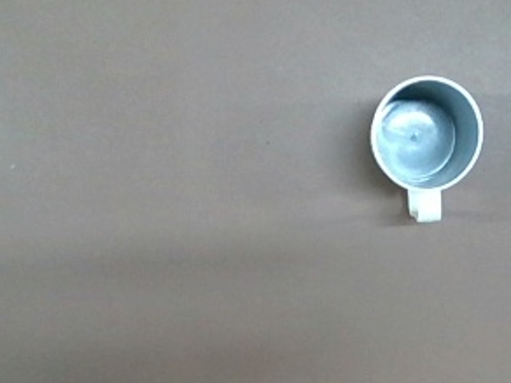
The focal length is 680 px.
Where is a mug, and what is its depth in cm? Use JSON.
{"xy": [426, 133], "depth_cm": 58.2}
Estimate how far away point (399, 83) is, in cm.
57.9
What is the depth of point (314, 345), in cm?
62.8
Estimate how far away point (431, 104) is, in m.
0.575
